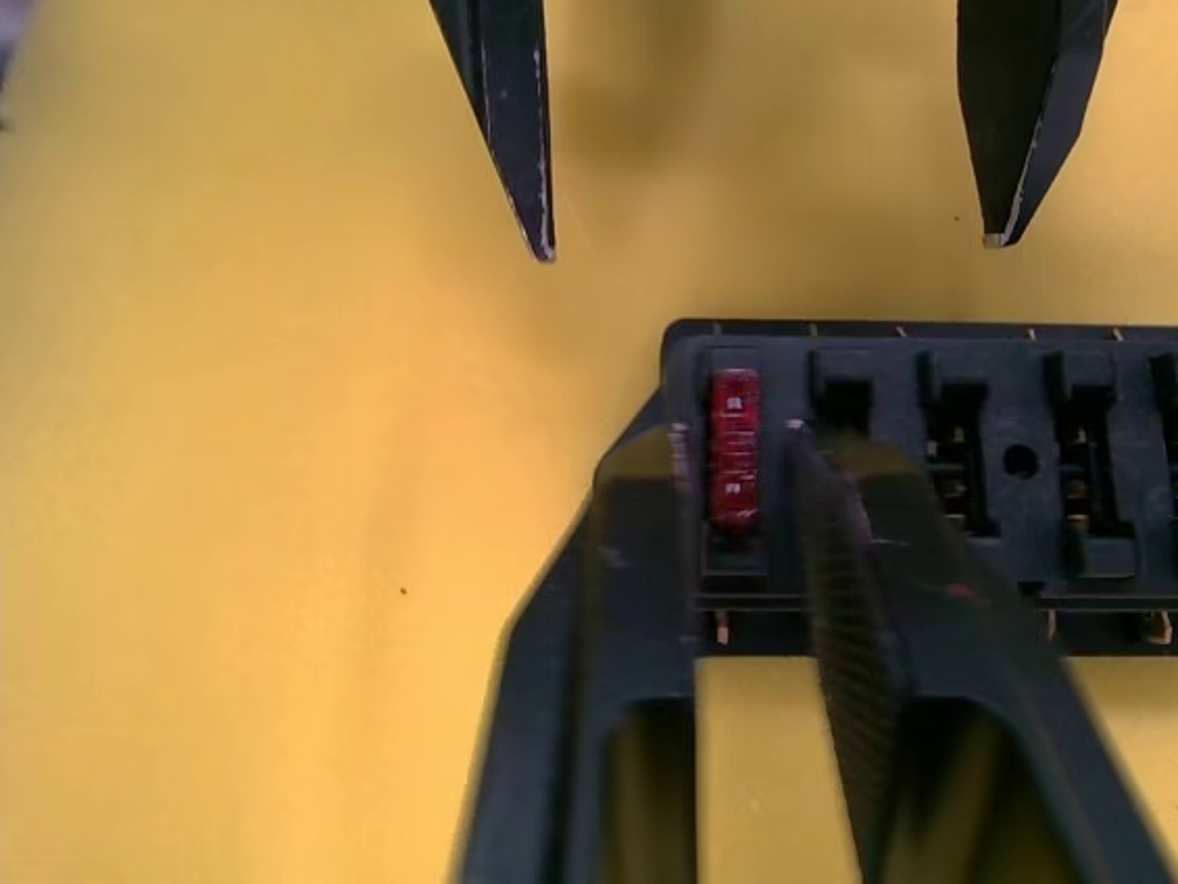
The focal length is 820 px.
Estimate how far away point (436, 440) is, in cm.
13.6
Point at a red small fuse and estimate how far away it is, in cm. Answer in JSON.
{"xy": [734, 403], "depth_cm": 10.7}
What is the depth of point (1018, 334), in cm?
13.6
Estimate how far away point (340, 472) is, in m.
0.133
